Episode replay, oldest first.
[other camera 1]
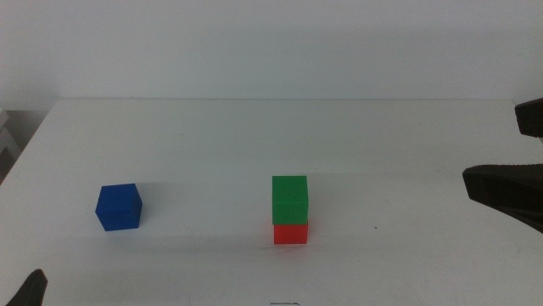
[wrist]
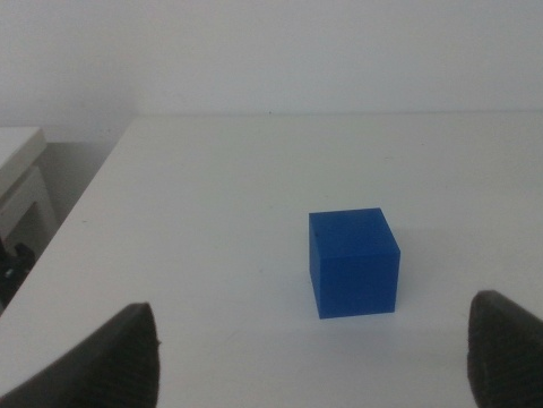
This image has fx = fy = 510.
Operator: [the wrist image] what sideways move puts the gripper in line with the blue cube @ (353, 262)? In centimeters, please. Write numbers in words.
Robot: Right three centimetres
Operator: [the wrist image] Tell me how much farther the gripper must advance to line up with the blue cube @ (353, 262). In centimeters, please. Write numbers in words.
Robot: Eighteen centimetres
